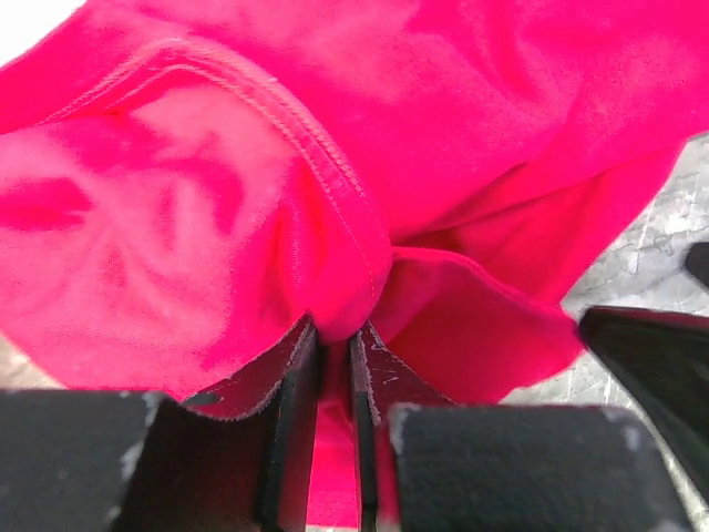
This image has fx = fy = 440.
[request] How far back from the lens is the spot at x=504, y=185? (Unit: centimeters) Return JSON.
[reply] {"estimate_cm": 18.2}
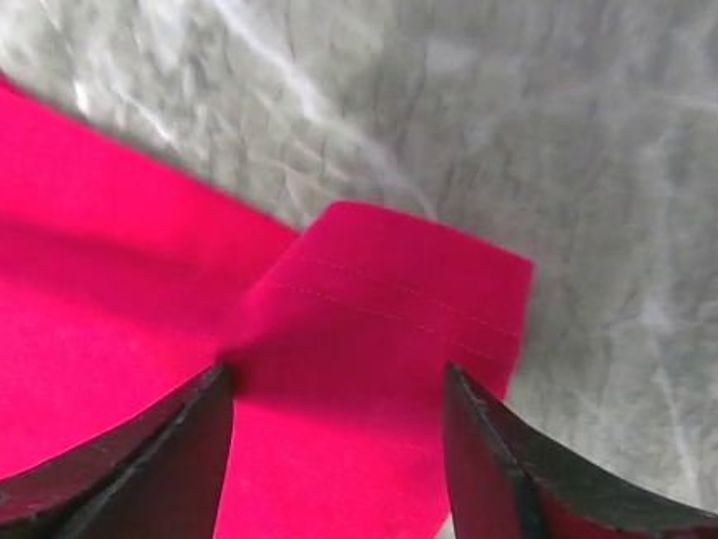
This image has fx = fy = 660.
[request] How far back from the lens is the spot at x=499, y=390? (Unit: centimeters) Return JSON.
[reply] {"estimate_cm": 15.2}
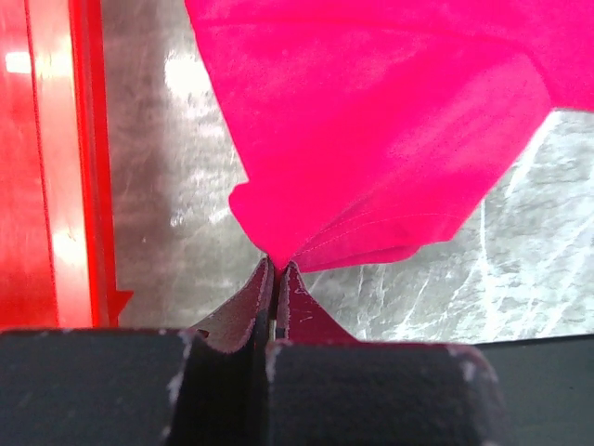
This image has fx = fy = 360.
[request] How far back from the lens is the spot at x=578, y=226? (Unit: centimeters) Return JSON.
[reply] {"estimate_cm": 24.3}
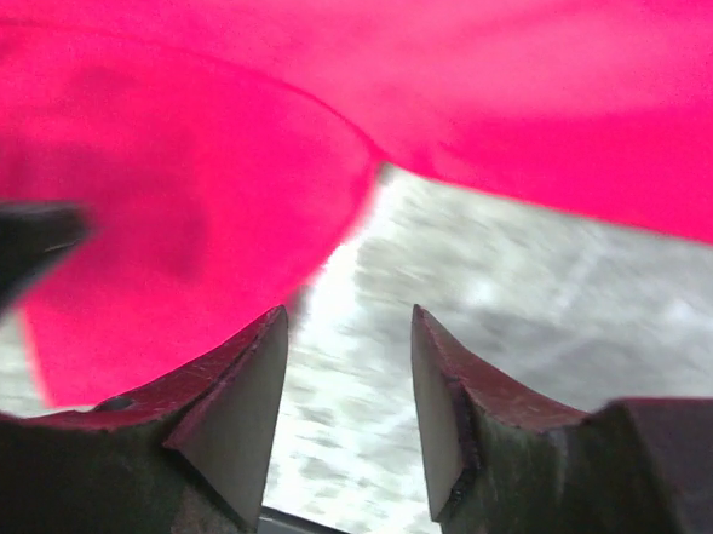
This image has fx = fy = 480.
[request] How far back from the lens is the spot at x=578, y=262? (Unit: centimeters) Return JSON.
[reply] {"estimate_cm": 16.4}
